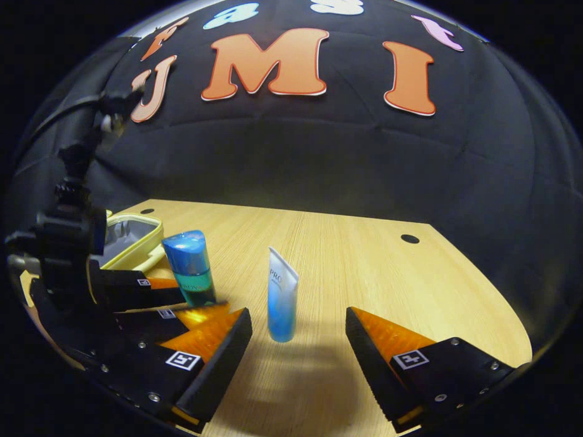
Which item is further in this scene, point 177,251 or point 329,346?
point 329,346

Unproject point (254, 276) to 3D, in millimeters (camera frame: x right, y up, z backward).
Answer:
(-63, -111, -322)

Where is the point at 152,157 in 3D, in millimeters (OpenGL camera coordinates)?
(-515, 262, -580)

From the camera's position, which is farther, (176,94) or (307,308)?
(176,94)

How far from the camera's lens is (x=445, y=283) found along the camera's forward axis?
28.2 centimetres

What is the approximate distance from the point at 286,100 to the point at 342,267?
1.538 ft

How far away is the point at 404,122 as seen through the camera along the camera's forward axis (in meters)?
0.408

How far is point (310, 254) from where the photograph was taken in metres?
0.395

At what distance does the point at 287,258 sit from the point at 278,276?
0.702 ft

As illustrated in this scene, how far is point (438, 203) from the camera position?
1.654 ft

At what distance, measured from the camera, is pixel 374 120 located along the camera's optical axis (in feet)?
1.395

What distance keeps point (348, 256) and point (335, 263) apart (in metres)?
0.041

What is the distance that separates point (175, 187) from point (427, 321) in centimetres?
81.0

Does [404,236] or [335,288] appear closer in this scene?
[335,288]

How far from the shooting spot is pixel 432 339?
0.560 feet

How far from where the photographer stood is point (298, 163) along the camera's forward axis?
533mm

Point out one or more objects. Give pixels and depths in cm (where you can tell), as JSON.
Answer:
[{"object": "white-and-blue tube", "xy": [282, 300], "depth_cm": 16.7}, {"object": "suitcase", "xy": [135, 238]}]

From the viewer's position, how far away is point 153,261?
28.1cm
